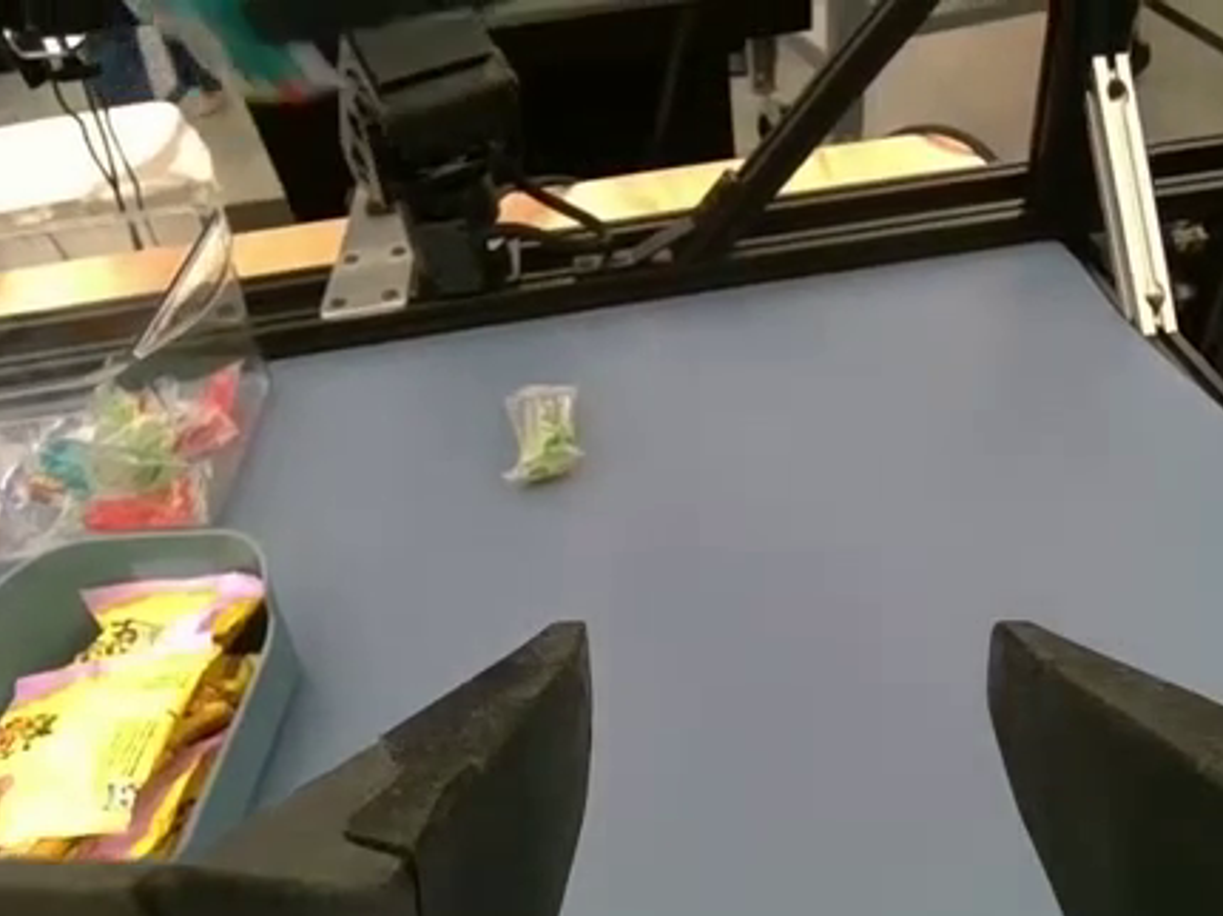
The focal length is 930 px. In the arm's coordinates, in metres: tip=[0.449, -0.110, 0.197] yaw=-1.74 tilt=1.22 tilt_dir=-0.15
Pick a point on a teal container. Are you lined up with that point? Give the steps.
Teal container: pixel (32, 627)
Spot straight below the gripper: below the image
Offset right in the image ≈ -0.276 m
Offset up in the image ≈ 0.166 m
Image right, in the arm's axes = (cos(yaw), sin(yaw)) = (cos(-1.74), sin(-1.74)) = (-0.168, -0.986)
Image up, in the arm's axes = (-sin(yaw), cos(yaw)) = (0.986, -0.168)
Move = offset right × image right + offset up × image up = -0.276 × (-0.168, -0.986) + 0.166 × (0.986, -0.168) = (0.210, 0.244) m
New position = tip + move = (0.449, -0.110) + (0.210, 0.244) = (0.659, 0.134) m
Length of the move = √(0.210² + 0.244²) = 0.322 m
Lined up (within 0.02 m)? 0.322 ≥ 0.02, so no
